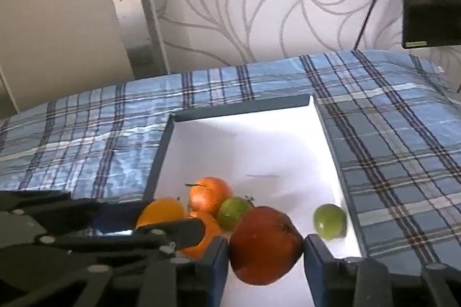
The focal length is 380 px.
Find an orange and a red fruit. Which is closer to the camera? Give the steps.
Orange: pixel (160, 214), depth ~ 23.0 cm
Red fruit: pixel (265, 252), depth ~ 13.4 cm
Compare the depths: 13.4 < 23.0
Answer: red fruit
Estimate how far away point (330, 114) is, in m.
0.469
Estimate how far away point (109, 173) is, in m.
0.424
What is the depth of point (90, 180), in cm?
41.7
